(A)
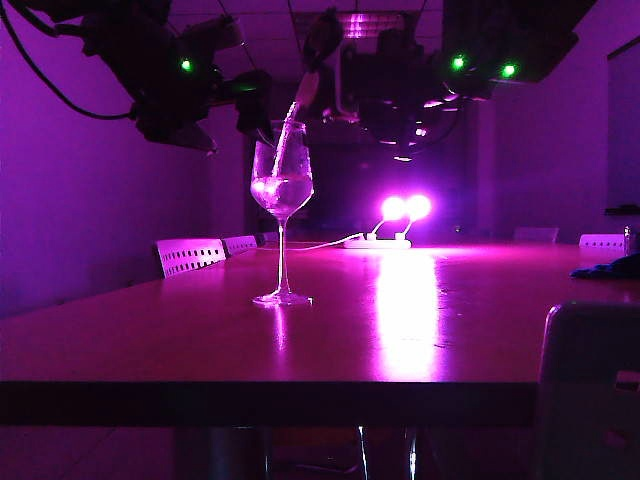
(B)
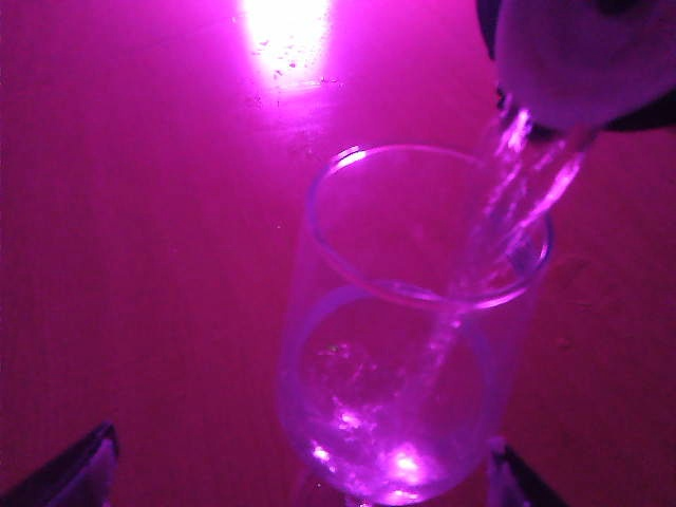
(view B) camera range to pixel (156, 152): 47.7 centimetres.
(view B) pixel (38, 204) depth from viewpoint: 41.9 centimetres.
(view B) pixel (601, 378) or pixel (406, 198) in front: Pixel (601, 378).
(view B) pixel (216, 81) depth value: 57.5 centimetres.
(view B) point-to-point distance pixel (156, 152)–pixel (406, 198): 25.0 centimetres.
